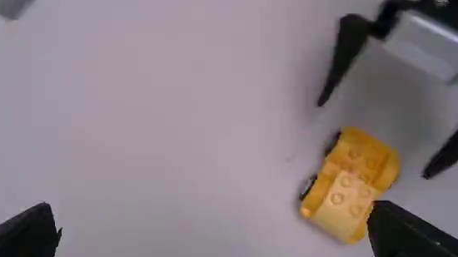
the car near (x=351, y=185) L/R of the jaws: Right
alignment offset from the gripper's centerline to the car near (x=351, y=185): Right by 11.4 centimetres, then down by 10.5 centimetres
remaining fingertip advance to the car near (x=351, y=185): 13.9 centimetres
